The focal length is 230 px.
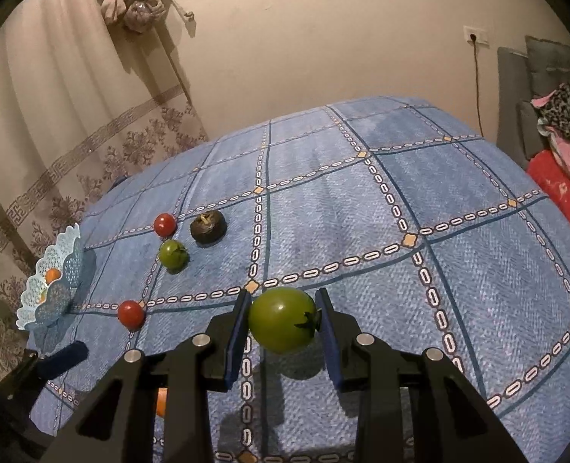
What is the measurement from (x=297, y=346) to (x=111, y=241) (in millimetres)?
347

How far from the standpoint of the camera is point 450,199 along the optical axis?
6.48 inches

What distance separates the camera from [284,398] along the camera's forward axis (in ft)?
0.367

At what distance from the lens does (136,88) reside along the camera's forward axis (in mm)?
663

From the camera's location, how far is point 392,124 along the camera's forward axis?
28.1 cm

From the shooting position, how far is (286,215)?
223mm

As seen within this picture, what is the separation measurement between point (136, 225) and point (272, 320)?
0.996 feet

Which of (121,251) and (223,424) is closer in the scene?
(223,424)

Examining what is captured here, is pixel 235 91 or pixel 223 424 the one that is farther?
pixel 235 91

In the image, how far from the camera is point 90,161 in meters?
0.502

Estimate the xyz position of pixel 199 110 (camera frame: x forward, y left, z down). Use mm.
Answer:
(981, 415, -588)

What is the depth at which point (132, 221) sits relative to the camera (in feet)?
1.037

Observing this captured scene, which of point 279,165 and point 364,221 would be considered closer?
point 364,221

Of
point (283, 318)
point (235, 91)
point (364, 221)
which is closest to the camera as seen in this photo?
point (283, 318)

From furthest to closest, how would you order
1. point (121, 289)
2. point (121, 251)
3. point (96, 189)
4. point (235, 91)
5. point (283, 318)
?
point (235, 91), point (96, 189), point (121, 251), point (121, 289), point (283, 318)

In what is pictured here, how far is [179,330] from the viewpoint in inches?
6.47

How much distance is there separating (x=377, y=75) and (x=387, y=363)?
1.136 metres

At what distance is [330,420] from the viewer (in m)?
0.095

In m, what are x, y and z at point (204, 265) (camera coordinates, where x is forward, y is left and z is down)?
(0.210, 0.076, 0.031)

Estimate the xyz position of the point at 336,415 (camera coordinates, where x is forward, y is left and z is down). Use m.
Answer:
(0.096, -0.028, 0.100)

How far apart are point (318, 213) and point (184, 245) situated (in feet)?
0.481

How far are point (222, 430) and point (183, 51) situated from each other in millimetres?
1244

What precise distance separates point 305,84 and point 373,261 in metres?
1.002
